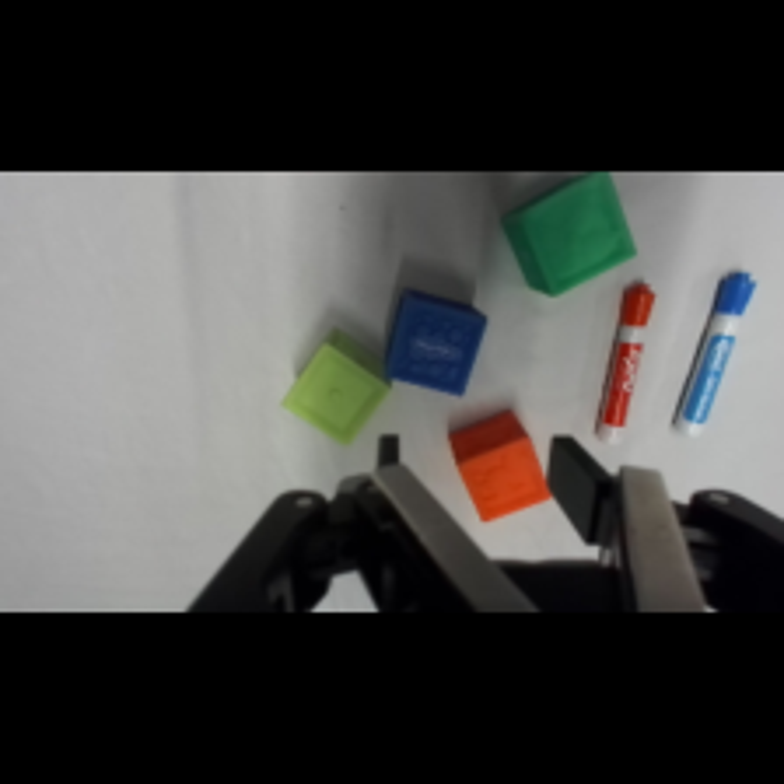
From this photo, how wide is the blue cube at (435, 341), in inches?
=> 2.3 inches
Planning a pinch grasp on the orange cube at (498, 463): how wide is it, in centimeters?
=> 5.6 centimeters
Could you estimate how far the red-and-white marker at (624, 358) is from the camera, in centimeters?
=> 32.4 centimeters
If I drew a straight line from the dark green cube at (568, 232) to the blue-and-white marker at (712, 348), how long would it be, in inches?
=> 6.4 inches
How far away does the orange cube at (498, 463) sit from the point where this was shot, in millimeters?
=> 312 millimeters
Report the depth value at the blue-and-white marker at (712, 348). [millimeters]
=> 323 millimeters
